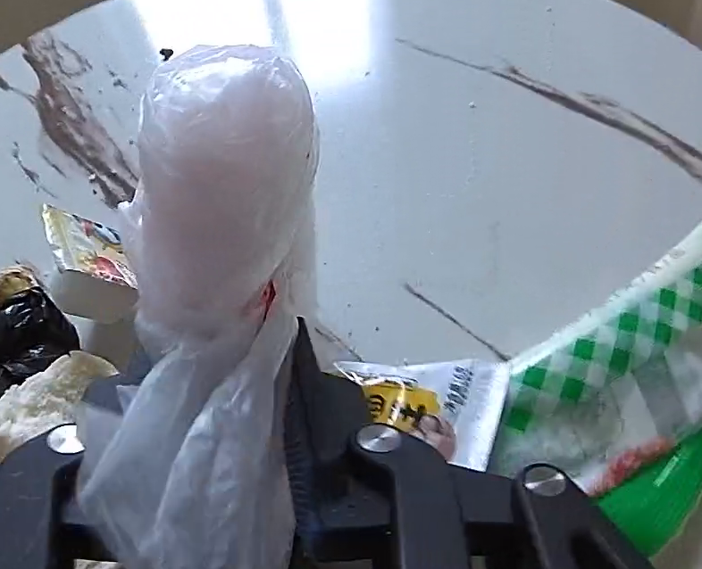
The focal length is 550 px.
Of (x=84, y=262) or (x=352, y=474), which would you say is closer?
(x=352, y=474)

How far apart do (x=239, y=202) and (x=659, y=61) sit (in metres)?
0.238

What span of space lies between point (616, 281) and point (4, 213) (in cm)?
24.4

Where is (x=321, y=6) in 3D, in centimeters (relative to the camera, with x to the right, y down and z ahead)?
(-1.0, -14.3, 26.1)

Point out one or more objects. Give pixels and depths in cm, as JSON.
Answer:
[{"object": "thin pinkish plastic bag", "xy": [224, 194], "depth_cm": 9.2}]

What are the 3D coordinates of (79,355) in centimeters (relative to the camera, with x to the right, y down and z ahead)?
(-7.3, 2.1, 13.8)

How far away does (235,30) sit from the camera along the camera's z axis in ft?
0.838

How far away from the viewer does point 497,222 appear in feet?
0.618

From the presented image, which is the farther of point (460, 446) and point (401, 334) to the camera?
point (401, 334)

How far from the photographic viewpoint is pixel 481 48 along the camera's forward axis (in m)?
0.235

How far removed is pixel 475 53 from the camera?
0.234 meters

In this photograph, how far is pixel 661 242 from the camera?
0.586 ft

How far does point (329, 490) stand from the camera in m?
0.081

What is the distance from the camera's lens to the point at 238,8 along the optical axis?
267 mm

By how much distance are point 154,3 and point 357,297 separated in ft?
0.746

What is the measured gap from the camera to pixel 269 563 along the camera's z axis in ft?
0.269

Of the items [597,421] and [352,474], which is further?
[597,421]

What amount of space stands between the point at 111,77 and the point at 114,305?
5.80 inches
